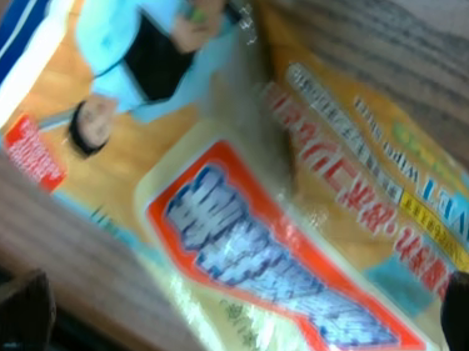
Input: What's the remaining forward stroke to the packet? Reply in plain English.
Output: 0.036 metres.
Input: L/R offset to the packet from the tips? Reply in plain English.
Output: Just about 0.010 metres to the right.
